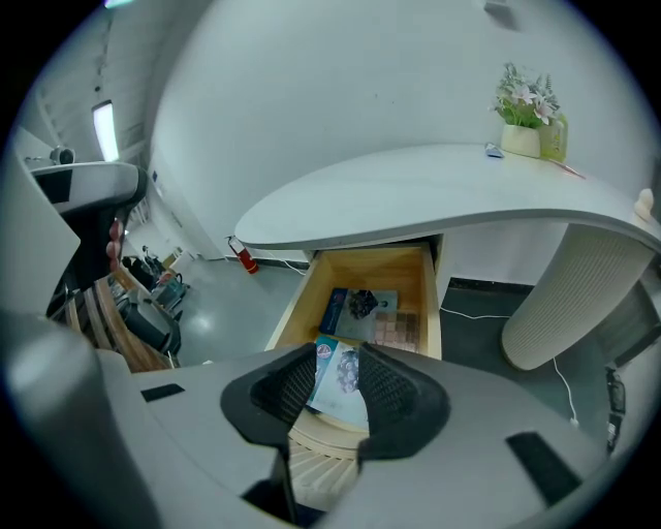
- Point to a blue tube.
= Not in view.
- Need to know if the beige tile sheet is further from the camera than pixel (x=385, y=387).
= Yes.
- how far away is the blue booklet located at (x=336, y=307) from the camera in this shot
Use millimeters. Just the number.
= 342
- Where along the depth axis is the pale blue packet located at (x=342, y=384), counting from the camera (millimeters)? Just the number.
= 213
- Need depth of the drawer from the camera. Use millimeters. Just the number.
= 294
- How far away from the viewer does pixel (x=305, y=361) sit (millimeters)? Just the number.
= 89
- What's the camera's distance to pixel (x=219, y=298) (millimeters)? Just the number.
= 1569
